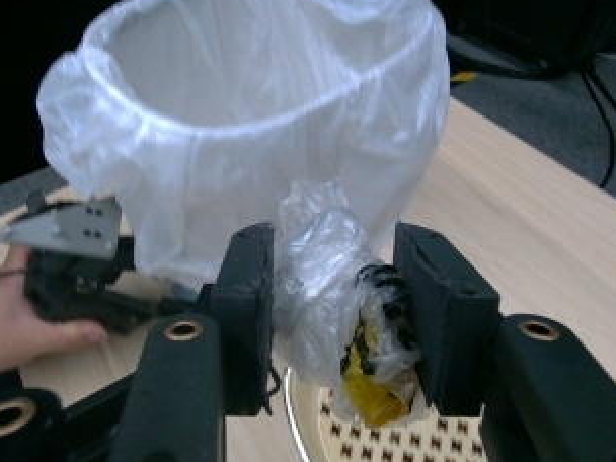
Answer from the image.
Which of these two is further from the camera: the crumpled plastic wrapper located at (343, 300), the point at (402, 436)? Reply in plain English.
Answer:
the point at (402, 436)
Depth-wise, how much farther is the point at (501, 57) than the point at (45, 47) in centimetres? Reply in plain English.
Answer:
Estimated 69.6 cm.
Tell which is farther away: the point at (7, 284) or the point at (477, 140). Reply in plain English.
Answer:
The point at (477, 140), I'd say.
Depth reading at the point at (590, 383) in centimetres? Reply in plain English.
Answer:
The depth is 5.9 cm.
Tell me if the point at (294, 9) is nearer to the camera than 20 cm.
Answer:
no
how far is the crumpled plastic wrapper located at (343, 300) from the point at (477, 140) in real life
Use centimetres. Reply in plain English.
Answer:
About 52.3 cm apart.
